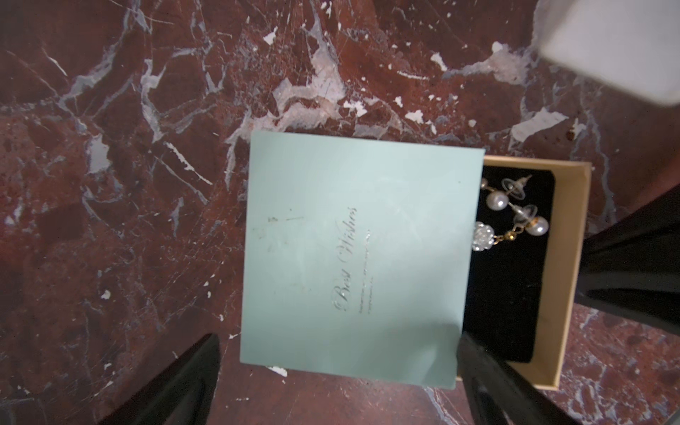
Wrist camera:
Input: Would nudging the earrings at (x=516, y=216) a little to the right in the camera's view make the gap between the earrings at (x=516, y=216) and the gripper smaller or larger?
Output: larger
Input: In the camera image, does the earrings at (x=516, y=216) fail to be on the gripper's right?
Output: no
